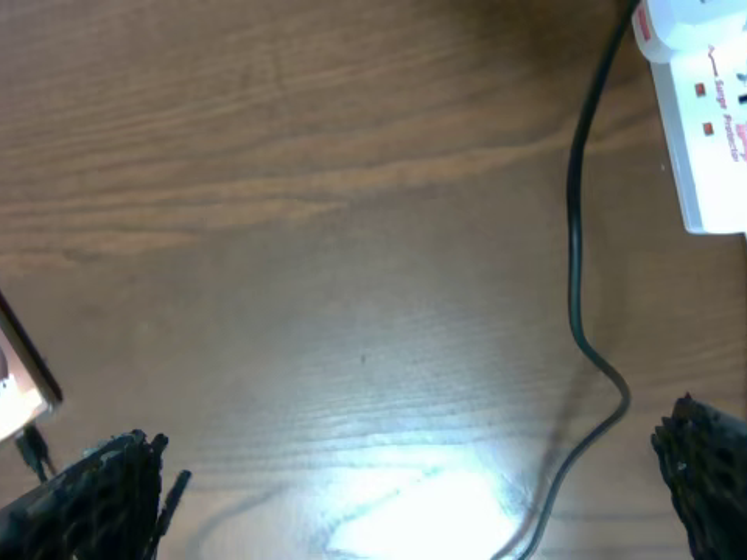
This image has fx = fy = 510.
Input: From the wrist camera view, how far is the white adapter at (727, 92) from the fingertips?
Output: That's about 292 millimeters.
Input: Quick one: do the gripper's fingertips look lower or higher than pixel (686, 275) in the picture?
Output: In the picture, the gripper's fingertips appear lower than pixel (686, 275).
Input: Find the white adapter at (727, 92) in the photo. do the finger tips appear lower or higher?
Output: The finger tips are lower in the photo.
